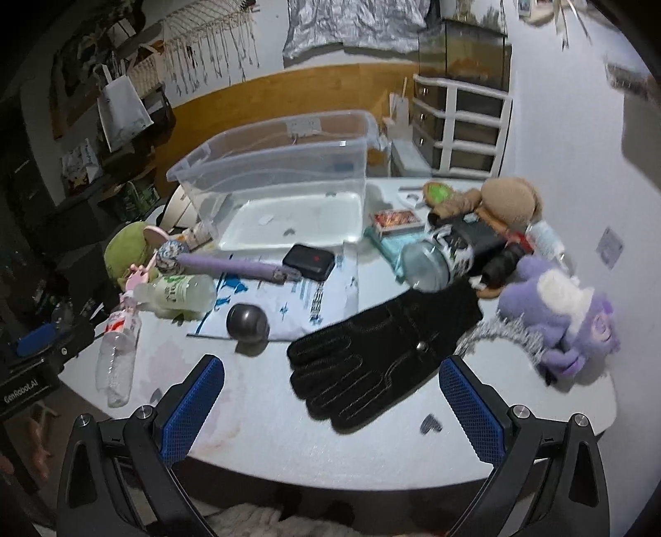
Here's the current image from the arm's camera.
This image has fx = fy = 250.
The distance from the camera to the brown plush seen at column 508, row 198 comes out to 43.2 cm.
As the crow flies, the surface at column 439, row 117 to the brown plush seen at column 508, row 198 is 29.6 cm.
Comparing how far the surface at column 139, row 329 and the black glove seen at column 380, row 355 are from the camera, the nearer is the black glove seen at column 380, row 355.
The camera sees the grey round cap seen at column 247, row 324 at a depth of 31.9 cm.
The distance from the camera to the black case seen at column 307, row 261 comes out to 41.6 cm.
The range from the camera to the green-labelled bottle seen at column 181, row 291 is 36.4 cm.
